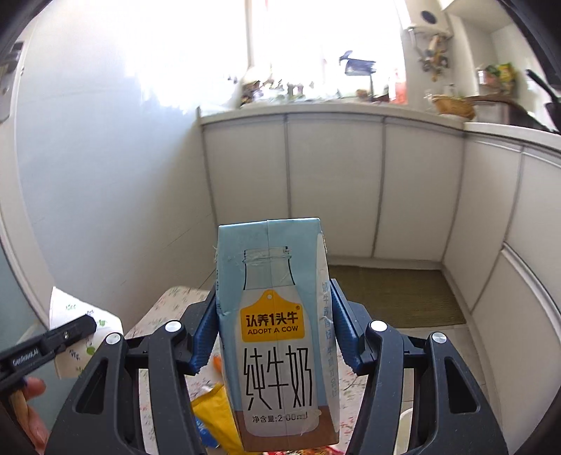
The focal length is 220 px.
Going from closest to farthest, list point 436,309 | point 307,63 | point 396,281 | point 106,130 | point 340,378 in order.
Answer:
point 340,378
point 106,130
point 436,309
point 396,281
point 307,63

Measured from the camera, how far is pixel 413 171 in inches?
29.11

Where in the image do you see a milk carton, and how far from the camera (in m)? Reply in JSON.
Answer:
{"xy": [281, 336], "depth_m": 0.080}

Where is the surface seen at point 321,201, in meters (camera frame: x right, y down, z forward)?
(0.192, -0.128, 0.907)

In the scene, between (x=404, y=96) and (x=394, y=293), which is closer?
(x=394, y=293)

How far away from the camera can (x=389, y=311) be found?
754 mm

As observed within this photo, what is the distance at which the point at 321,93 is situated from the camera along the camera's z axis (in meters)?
1.20

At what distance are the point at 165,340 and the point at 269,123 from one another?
894 millimetres

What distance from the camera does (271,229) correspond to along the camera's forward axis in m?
0.10

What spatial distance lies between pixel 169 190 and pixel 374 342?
84.1cm

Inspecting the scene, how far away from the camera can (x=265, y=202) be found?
97.6 cm

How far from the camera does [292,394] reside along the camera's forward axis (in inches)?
2.78

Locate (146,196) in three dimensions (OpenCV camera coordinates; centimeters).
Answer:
(-44.6, -12.2, 63.9)

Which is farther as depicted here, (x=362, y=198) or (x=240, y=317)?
(x=362, y=198)

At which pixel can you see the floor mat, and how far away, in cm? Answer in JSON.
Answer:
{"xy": [396, 297], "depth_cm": 81.5}

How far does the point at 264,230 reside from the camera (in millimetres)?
99

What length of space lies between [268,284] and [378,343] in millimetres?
51

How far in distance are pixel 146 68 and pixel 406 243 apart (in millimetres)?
1298

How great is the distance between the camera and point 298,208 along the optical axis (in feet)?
3.11
